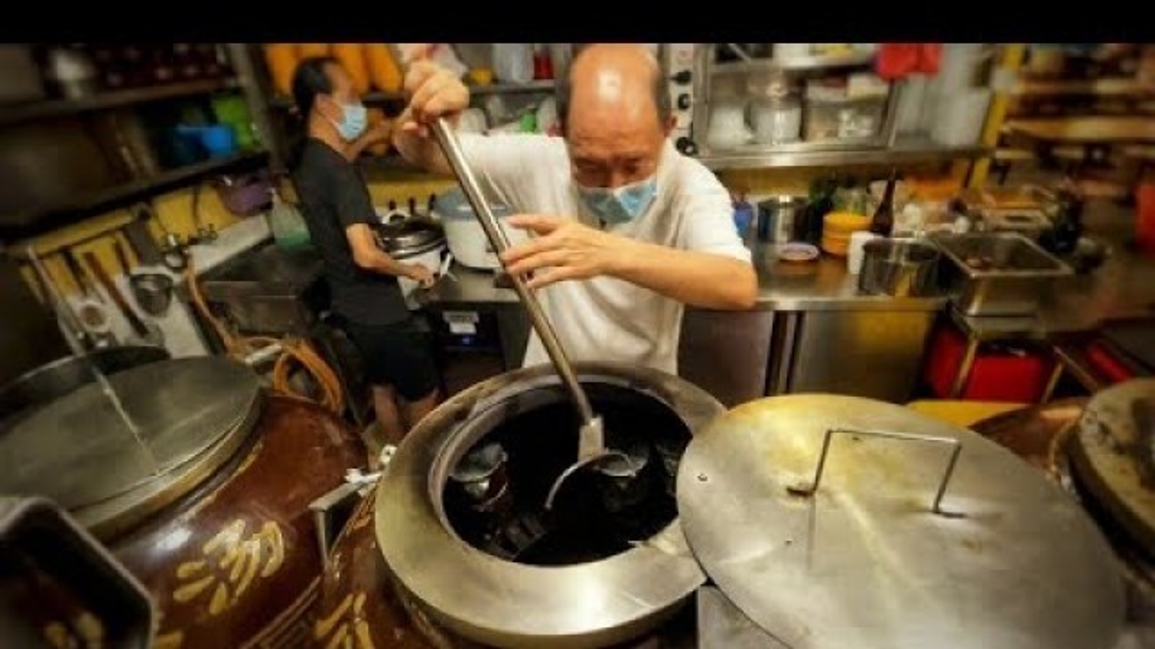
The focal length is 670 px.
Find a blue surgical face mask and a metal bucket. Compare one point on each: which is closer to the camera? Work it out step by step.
Blue surgical face mask: pixel (619, 201), depth ~ 120.1 cm
Metal bucket: pixel (899, 267), depth ~ 181.1 cm
Depths: 120.1 < 181.1
Closer to the camera: blue surgical face mask
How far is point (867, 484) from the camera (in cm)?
74.3
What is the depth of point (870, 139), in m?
2.072
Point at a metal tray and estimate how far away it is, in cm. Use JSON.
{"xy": [997, 273], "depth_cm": 169.2}
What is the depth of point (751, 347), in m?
1.998
